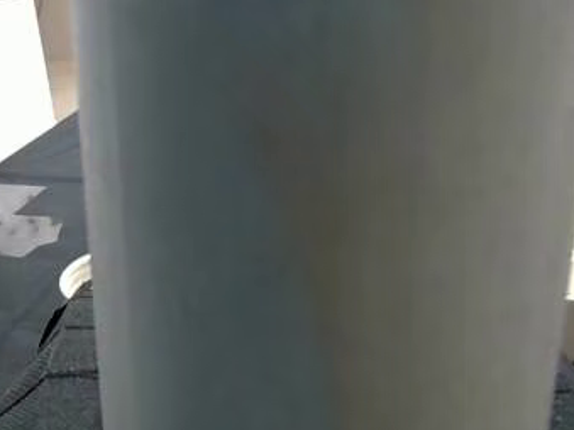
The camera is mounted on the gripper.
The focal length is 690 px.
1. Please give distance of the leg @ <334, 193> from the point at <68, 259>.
44.8 cm
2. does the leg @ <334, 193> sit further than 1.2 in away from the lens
yes
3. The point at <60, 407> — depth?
6.7 cm
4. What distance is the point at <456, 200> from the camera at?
5.8 cm
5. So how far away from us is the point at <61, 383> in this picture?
7.0 cm
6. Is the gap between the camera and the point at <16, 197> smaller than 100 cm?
yes
